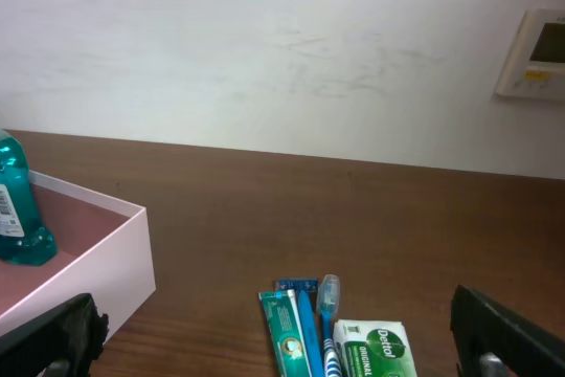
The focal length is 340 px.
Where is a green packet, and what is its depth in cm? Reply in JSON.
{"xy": [278, 302], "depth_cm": 30.5}
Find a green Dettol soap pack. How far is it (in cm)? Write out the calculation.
Location: (371, 340)
Opposite edges: (337, 348), (409, 348)
Apparent size = 409 - 337 = 72 px
Actual size ≈ 5.2 cm
Distance = focal length * actual size / apparent size = 340 * 5.2 / 72 = 24.6 cm
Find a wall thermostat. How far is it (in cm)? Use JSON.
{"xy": [550, 69], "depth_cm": 53.4}
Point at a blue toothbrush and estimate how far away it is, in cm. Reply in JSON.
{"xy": [330, 288], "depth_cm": 30.6}
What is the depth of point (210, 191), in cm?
49.6
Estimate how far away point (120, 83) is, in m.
0.595
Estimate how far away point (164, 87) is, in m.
0.594
